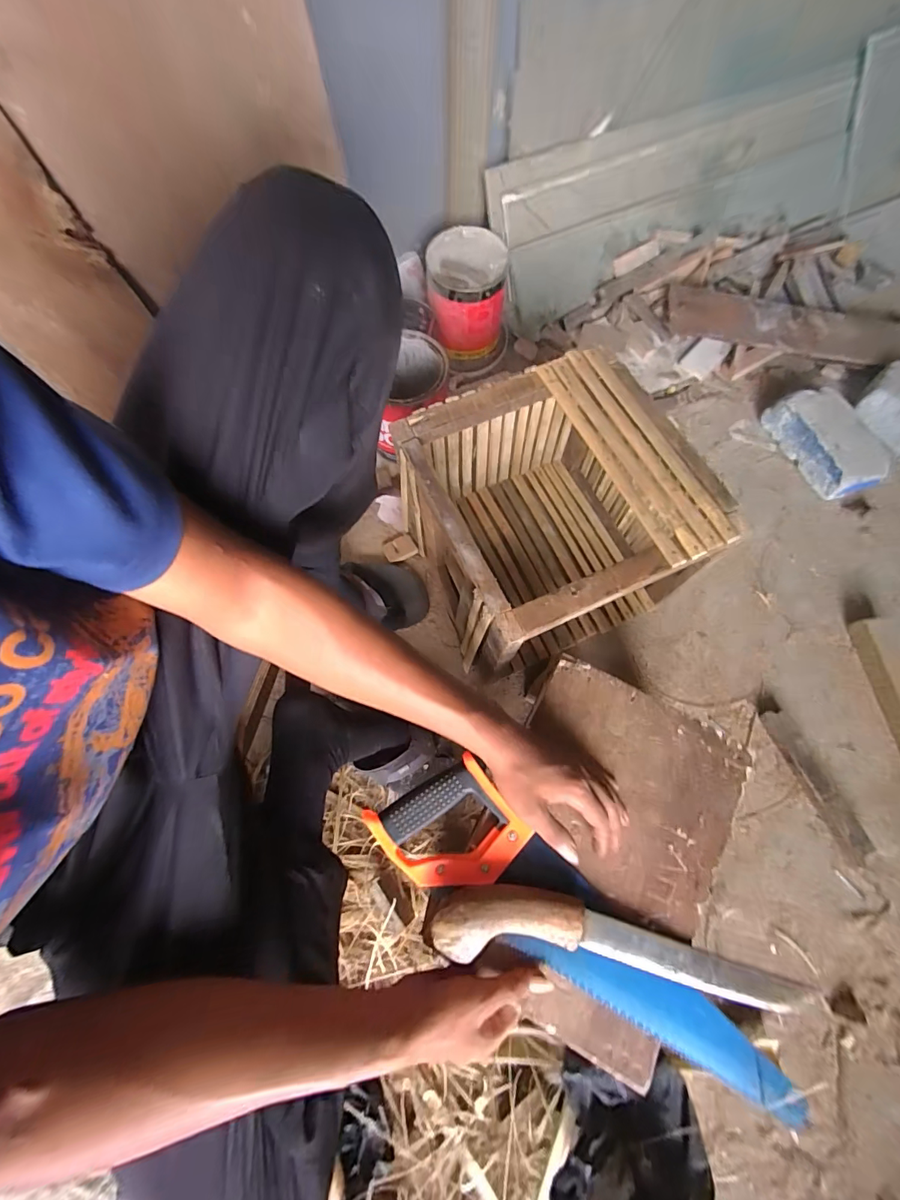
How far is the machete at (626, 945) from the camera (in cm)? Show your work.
Edge pixels: (426, 928), (815, 989)
True size ~ 36.3 cm
Apparent size = sqrt((815 - 426)**2 + (989 - 928)**2) = 394 px
Focal length ~ 440 px
Distance = focal length * true size / apparent size = 440 * 36.3 / 394 = 40.5 cm
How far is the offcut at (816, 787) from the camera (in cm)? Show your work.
Edge pixels: (767, 709), (865, 863)
True size ~ 26.8 cm
Apparent size = sqrt((865 - 767)**2 + (863 - 709)**2) = 183 px
Distance = focal length * true size / apparent size = 440 * 26.8 / 183 = 64.4 cm
